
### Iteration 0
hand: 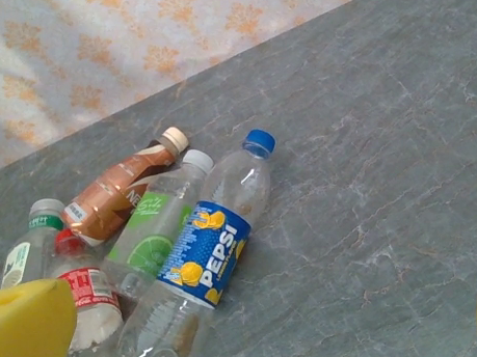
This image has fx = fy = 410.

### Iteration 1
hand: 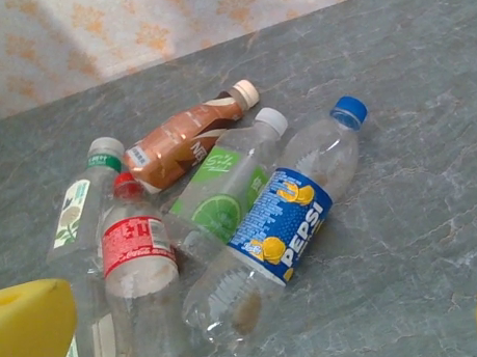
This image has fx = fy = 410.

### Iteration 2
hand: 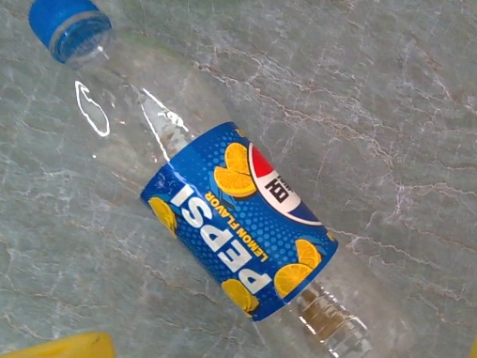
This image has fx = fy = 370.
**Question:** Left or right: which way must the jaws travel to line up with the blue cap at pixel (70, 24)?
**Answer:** Left

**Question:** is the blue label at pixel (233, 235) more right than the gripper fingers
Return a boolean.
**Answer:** False

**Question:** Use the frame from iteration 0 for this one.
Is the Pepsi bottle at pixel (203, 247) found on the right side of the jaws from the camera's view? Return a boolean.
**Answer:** False

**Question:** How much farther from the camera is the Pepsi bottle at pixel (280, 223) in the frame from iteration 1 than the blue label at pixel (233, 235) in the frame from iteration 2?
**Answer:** 15.6 centimetres

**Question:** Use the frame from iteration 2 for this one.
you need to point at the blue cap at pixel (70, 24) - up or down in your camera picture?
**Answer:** Up

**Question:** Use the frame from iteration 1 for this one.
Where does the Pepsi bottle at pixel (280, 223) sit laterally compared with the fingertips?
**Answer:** Right: 0.5 centimetres

